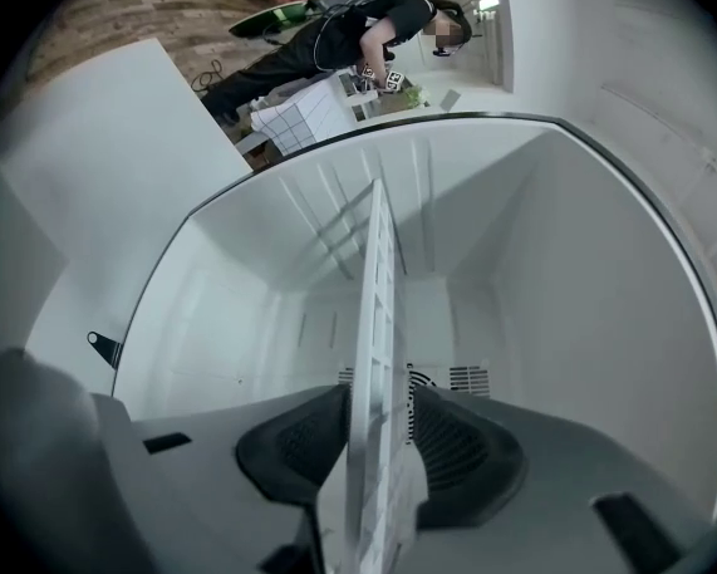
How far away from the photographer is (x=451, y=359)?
19.9 cm

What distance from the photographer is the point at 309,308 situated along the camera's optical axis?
1.001ft

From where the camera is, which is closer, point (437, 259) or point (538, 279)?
point (538, 279)

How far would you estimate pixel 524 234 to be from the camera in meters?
0.148

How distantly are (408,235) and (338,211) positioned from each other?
79mm

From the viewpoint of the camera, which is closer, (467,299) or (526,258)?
(526,258)

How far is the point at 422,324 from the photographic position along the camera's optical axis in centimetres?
23.1

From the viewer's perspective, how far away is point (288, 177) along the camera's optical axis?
161 mm

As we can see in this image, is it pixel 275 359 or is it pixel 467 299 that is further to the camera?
pixel 275 359

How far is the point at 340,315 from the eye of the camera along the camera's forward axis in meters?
0.280

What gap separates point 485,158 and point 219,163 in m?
0.439

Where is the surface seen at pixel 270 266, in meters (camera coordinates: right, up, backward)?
(-0.130, 0.030, -0.270)

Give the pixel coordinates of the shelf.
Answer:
(379, 292)

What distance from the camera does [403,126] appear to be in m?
0.117

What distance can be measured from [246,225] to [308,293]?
14.4 cm

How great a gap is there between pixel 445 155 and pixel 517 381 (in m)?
0.237

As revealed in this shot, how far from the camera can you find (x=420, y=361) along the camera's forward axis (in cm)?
21.2

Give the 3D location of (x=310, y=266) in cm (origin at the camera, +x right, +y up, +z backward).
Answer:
(-6.7, 2.8, -26.5)
